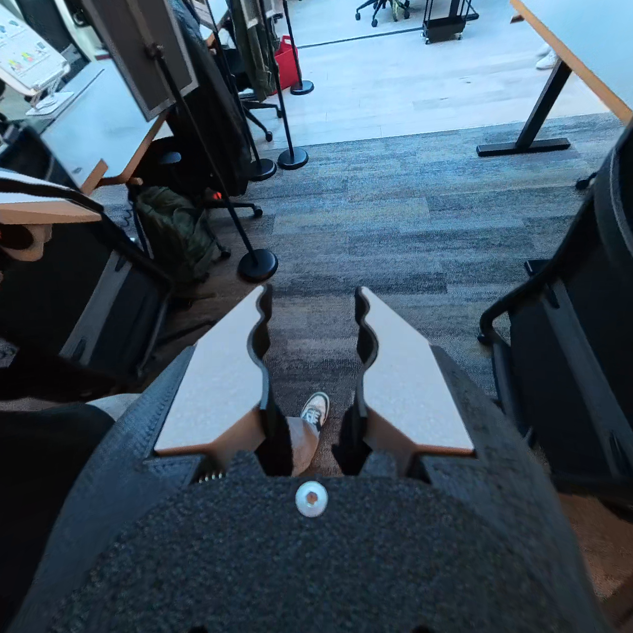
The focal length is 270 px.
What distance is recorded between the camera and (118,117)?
4.036ft

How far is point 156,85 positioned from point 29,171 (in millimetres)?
500

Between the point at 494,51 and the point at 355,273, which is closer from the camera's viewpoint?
the point at 355,273

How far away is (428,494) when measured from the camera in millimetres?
50

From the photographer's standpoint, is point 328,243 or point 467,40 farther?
point 467,40

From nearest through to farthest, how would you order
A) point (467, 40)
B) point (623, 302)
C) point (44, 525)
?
point (44, 525) → point (623, 302) → point (467, 40)

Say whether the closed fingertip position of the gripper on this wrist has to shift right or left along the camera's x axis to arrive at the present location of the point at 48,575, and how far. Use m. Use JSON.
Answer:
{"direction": "left", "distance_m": 0.044}

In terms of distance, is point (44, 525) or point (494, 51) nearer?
point (44, 525)

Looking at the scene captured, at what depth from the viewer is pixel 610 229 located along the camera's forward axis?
342 mm

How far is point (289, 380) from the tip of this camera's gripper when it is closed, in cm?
117.2

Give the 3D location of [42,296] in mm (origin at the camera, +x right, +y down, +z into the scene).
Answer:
(-706, -51, 684)

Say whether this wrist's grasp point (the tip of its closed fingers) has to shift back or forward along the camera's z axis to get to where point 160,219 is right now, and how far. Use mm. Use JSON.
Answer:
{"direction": "forward", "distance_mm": 986}

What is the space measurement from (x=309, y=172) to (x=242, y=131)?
846 millimetres

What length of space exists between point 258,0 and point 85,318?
1791 millimetres

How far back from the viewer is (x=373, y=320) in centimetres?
10.6

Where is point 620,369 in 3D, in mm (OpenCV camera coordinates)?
(515, 89, 449)

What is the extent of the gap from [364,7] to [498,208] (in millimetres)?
3637

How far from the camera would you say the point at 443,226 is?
5.268ft

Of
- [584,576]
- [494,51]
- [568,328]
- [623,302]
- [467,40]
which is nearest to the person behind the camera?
[584,576]

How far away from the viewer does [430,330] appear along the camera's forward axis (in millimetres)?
1301

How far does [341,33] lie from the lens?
330.5 centimetres

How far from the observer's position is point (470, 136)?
1.98 metres

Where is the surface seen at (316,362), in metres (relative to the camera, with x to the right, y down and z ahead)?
(-0.001, 0.223, 1.299)

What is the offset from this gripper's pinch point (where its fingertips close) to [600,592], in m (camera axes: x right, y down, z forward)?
(0.877, 0.865, 0.666)

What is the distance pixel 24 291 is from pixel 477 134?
2.66 meters

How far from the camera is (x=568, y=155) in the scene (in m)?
1.75

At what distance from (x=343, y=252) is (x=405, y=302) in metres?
0.49
